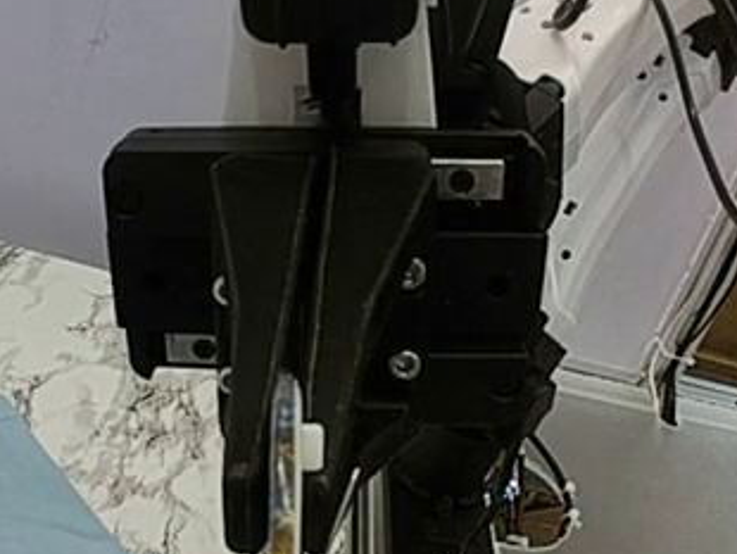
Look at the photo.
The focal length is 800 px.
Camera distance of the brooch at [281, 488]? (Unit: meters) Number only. 0.104
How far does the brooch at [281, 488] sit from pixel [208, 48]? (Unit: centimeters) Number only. 55.8
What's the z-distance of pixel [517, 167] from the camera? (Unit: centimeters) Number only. 18.7
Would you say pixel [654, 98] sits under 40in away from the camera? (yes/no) Yes
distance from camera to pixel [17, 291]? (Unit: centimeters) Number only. 56.8
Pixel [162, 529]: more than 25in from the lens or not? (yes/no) No
